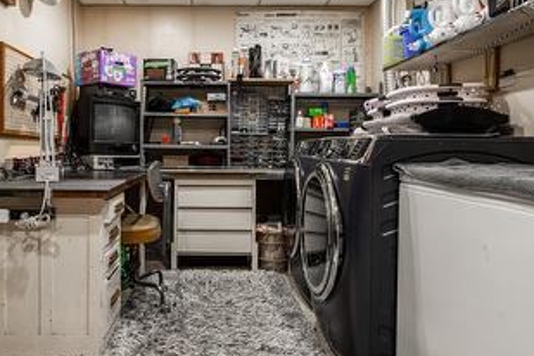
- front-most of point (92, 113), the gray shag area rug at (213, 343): gray shag area rug at (213, 343)
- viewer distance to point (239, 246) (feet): 12.5
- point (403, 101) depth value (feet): 8.3
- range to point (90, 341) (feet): 7.8
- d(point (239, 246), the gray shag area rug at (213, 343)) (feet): 4.2
